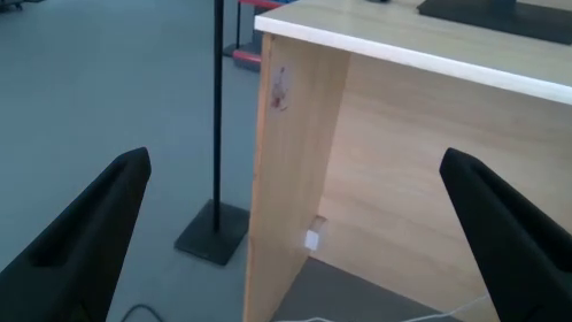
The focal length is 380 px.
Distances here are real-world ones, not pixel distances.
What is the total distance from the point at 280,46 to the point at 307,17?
0.058 m

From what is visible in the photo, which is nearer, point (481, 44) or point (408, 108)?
point (481, 44)

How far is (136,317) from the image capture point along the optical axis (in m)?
1.120

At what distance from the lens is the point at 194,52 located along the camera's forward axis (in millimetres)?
2865

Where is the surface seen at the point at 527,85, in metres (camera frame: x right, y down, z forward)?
(0.263, -0.082, 0.427)

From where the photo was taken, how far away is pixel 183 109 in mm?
2236

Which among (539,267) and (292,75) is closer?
(539,267)

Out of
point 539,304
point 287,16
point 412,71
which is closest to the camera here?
point 539,304

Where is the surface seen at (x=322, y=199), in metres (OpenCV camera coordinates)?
(0.106, 0.120, 1.154)

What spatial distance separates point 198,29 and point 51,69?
1.210 meters

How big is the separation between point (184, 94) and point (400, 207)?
5.623ft

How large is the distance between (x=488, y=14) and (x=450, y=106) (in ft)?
0.970

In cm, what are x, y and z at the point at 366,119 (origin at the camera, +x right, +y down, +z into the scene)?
(20.2, -10.4, 97.5)

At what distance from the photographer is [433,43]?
0.491 metres

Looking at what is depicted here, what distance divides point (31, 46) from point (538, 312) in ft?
11.546

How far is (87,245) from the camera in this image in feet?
0.273

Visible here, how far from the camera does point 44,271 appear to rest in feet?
0.244

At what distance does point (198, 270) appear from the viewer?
129.8 centimetres

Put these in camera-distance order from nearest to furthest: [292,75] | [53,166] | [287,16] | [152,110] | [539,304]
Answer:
[539,304], [287,16], [292,75], [53,166], [152,110]

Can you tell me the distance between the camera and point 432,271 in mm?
1115

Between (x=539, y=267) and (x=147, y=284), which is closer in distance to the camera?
(x=539, y=267)

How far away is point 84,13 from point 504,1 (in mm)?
3759

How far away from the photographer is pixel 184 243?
137.9cm
